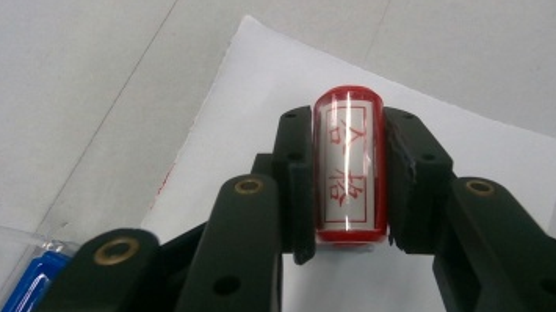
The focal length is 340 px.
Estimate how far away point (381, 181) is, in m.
0.102
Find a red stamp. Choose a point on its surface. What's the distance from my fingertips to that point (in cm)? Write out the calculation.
Where the fingertips would meet: at (337, 154), depth ≈ 10.8 cm
Red stamp: at (348, 170), depth ≈ 10.1 cm
Forward = object depth − fingertip depth = 10.1 − 10.8 = -0.7 cm
Right of the fingertips ≈ 0.3 cm
Down from the fingertips ≈ 0.5 cm
Total distance = √(forward² + right² + down²) = √((-0.7)² + 0.3² + 0.5²) = 0.9 cm
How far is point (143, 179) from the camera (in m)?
0.136
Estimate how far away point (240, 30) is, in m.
0.153
